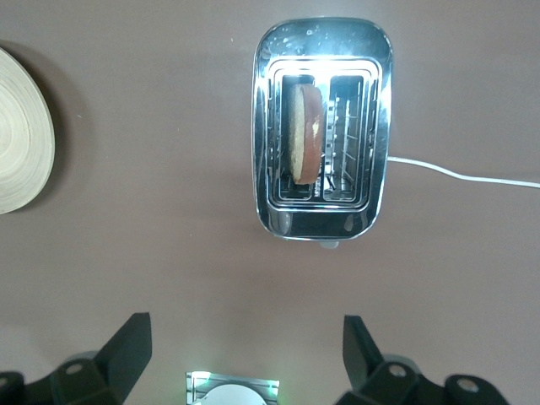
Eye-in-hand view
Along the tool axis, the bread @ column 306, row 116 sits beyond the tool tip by 6.5 in.
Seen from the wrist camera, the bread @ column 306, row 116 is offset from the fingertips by 1.8 in to the right.
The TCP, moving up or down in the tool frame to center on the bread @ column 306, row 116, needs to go 4.9 in up.
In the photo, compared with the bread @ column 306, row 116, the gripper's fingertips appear lower.
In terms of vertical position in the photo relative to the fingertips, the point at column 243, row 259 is further up.
